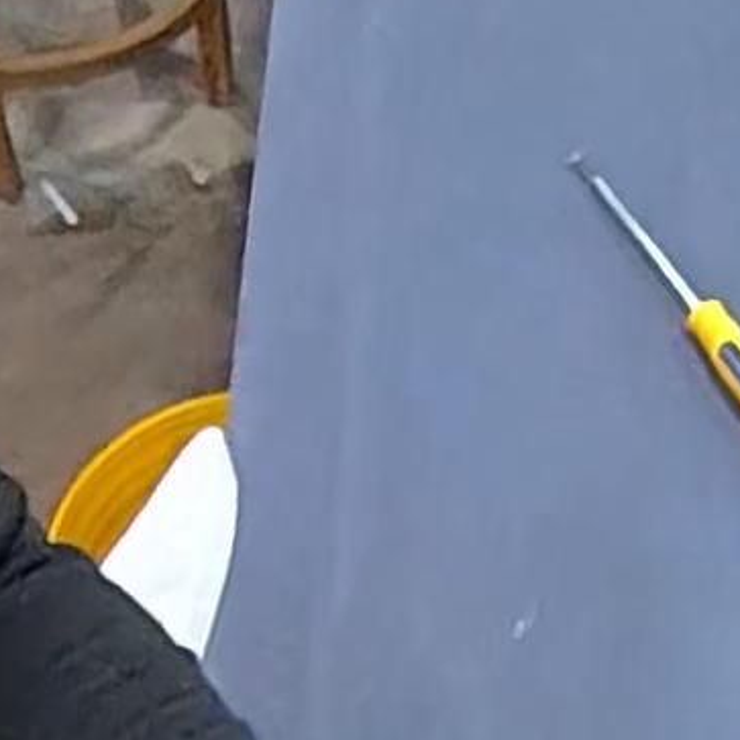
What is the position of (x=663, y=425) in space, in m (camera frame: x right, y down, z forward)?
(0.168, 0.032, 0.878)

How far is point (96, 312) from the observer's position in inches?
75.52

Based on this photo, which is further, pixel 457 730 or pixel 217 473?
pixel 457 730

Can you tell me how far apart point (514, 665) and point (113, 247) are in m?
1.191

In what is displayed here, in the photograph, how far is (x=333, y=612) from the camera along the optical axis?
865 millimetres

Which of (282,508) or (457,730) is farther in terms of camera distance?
(282,508)

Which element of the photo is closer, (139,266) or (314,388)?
(314,388)

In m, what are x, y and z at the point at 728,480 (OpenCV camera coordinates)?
(0.200, 0.062, 0.854)

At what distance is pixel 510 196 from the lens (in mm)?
1000

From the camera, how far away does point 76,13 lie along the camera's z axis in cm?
211.0

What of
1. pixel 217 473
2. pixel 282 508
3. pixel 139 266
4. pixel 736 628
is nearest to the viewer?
pixel 217 473

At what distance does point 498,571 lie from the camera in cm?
84.5

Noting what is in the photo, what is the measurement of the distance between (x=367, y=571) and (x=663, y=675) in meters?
0.173

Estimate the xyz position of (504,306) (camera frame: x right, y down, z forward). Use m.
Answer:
(0.081, -0.038, 0.927)

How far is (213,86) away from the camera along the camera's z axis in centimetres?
202.6

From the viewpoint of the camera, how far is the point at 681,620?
2.672 ft

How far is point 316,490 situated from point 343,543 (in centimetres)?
4.3

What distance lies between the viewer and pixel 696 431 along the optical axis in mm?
875

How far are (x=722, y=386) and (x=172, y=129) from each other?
4.162 ft

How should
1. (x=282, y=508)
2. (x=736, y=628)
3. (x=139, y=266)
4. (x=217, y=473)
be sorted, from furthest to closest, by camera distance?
(x=139, y=266) → (x=282, y=508) → (x=736, y=628) → (x=217, y=473)

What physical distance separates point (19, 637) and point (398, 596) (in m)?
0.519

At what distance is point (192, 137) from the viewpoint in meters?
2.024

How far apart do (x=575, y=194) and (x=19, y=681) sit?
69.1 centimetres
